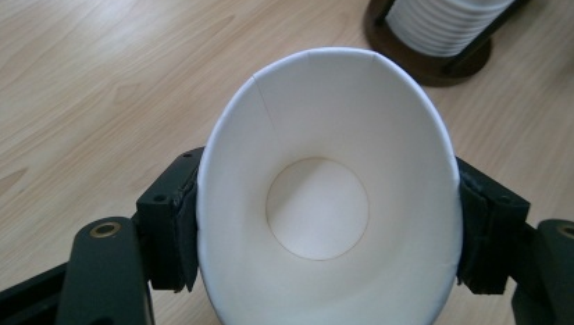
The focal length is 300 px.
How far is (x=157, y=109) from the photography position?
0.649 feet

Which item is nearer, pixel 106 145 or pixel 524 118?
pixel 106 145

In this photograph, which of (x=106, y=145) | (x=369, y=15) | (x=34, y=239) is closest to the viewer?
(x=34, y=239)

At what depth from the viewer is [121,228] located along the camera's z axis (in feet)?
0.211

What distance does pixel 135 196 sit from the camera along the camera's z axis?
17.6cm

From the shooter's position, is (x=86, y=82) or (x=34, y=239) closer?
(x=34, y=239)

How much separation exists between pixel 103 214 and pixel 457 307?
21.3cm

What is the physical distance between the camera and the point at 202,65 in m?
0.215

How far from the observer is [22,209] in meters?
0.165

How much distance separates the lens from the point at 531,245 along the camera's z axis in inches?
2.51

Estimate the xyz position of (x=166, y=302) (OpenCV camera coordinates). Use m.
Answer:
(-0.064, 0.074, 0.158)

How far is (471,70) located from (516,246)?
0.211 m

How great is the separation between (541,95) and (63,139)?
357 mm

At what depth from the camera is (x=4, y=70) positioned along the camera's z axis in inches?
7.60

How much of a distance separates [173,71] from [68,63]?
6.9 centimetres

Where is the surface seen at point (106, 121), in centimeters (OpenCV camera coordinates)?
(-11.6, -2.6, 19.0)

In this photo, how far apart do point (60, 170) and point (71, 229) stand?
0.038 meters

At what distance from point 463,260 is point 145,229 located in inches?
3.02

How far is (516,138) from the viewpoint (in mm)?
230

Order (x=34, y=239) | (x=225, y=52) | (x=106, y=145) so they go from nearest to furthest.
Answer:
1. (x=34, y=239)
2. (x=106, y=145)
3. (x=225, y=52)

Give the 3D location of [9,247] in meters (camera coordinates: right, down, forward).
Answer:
(-0.148, 0.046, 0.157)

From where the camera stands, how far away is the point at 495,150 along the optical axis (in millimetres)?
223

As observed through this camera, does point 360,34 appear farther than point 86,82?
Yes
